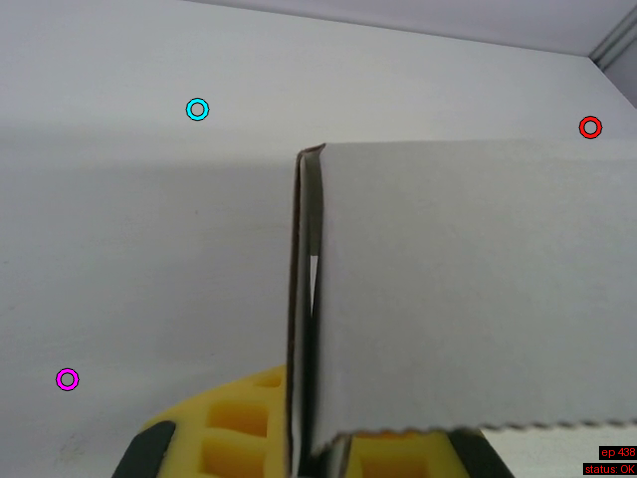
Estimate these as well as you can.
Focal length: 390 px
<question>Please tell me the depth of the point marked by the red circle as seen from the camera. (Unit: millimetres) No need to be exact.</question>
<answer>501 mm</answer>
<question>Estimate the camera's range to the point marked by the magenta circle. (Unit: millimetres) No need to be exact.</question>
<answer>190 mm</answer>
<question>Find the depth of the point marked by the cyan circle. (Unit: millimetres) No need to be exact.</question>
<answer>314 mm</answer>
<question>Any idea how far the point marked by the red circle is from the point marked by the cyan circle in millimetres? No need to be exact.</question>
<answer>491 mm</answer>
